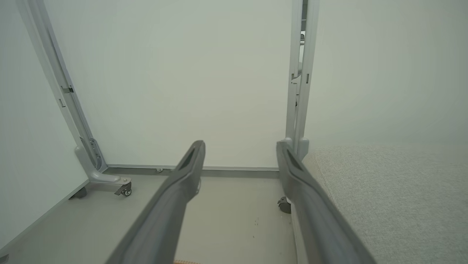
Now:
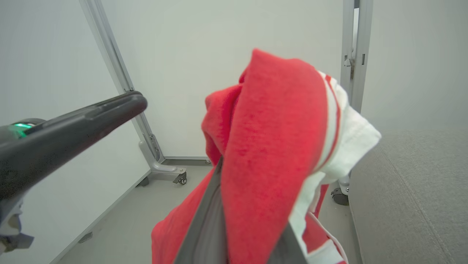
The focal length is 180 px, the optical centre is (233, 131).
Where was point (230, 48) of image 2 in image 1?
[185, 54]
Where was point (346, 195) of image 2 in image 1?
[290, 204]
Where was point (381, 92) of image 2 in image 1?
[321, 109]
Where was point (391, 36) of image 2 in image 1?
[330, 61]
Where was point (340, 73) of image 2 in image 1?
[287, 89]
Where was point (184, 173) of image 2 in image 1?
[128, 184]
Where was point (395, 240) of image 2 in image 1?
hidden
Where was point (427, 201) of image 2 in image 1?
[348, 214]
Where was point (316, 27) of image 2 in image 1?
[268, 44]
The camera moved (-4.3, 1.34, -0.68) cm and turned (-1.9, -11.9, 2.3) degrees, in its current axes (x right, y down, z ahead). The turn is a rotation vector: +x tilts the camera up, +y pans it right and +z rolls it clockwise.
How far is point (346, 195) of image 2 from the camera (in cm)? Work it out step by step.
Match in image 1: (290, 204)
Lens distortion: small
With the camera's turn undone = (290, 204) rotated by (1.9, 11.9, -2.3) degrees = (337, 200)
Disparity in x = 337 − 346 = -9 px, too small to triangulate
Estimated depth ≈ 62.5 cm
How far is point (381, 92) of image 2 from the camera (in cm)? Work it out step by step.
Match in image 1: (321, 109)
Lens distortion: small
With the camera's turn undone = (321, 109) rotated by (1.9, 11.9, -2.3) degrees = (373, 95)
Disparity in x = 373 − 381 = -8 px, too small to triangulate
Estimated depth ≈ 61.9 cm
